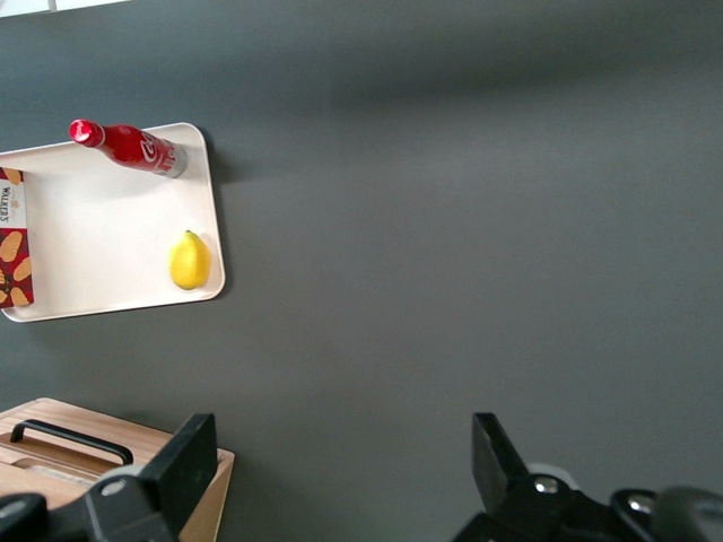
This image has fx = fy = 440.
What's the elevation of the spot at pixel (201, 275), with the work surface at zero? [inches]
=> Approx. 1.1 inches.
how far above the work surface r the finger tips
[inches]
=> Approx. 19.2 inches.
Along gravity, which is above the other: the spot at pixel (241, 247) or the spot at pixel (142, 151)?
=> The spot at pixel (142, 151).
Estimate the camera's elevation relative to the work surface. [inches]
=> Approx. 25.1 inches.
